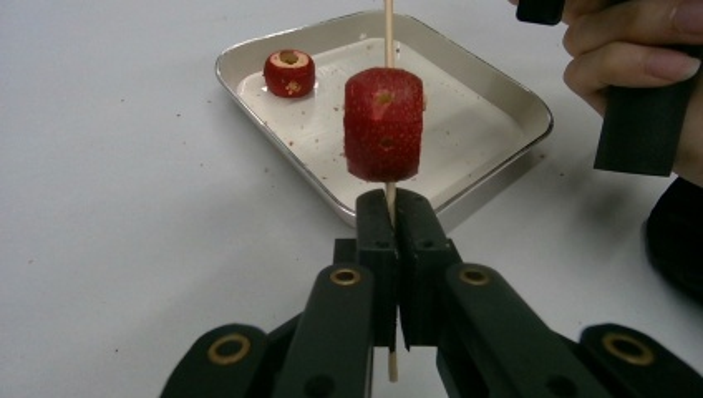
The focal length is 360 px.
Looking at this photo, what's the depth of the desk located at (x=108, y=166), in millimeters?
164
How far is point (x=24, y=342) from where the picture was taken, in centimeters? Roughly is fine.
12
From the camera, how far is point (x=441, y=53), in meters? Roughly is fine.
0.25
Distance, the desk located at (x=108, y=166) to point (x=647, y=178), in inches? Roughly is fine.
11
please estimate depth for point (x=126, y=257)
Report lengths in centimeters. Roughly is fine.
14
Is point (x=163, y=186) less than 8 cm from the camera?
nope
